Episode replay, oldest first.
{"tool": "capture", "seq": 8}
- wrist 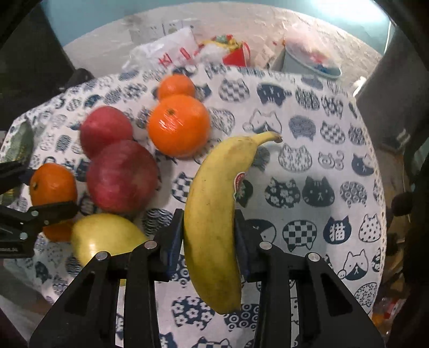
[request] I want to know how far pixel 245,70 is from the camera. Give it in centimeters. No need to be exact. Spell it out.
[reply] twenty centimetres
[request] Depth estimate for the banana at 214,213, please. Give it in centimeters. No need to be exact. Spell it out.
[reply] ten centimetres
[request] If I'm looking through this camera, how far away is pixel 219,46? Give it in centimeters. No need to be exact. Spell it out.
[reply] forty-four centimetres
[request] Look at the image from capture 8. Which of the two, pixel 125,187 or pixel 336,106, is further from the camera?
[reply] pixel 336,106
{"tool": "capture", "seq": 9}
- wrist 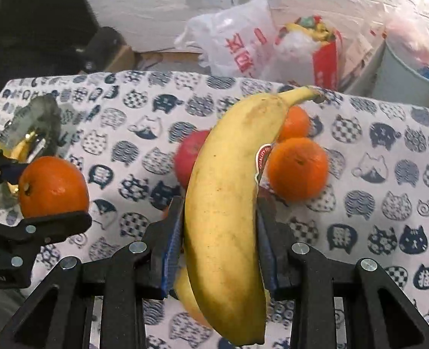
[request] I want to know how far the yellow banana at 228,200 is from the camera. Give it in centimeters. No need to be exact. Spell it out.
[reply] ten centimetres
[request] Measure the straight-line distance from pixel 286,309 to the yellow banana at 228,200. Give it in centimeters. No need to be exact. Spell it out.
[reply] seventeen centimetres
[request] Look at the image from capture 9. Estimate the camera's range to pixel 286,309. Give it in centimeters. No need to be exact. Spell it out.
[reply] twenty centimetres
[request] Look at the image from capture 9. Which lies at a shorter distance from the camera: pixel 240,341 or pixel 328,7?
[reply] pixel 240,341
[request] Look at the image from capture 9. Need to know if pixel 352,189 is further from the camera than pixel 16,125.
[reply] no
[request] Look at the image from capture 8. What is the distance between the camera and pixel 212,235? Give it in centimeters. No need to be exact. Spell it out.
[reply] nine centimetres
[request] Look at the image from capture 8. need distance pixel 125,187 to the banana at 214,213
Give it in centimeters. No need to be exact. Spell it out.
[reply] eight centimetres
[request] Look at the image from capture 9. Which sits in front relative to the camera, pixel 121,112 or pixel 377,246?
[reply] pixel 377,246
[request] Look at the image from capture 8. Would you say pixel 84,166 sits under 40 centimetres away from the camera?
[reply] yes
